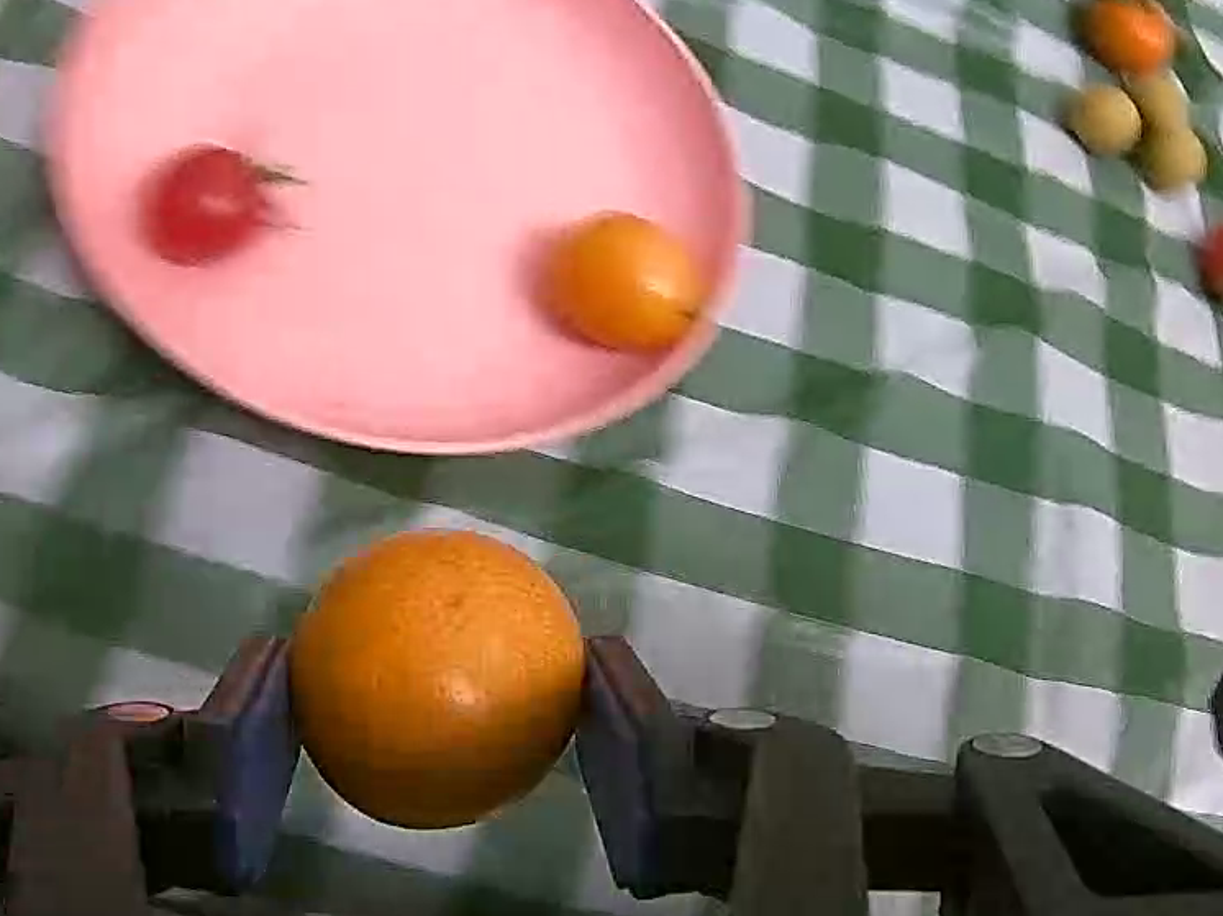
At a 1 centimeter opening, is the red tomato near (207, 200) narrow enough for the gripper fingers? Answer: no
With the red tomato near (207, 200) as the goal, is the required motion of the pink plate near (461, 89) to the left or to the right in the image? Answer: left
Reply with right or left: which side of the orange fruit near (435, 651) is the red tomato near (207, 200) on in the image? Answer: left
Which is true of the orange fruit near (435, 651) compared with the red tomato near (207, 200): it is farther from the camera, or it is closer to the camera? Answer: closer
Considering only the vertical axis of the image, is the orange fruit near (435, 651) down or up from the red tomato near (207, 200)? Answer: down
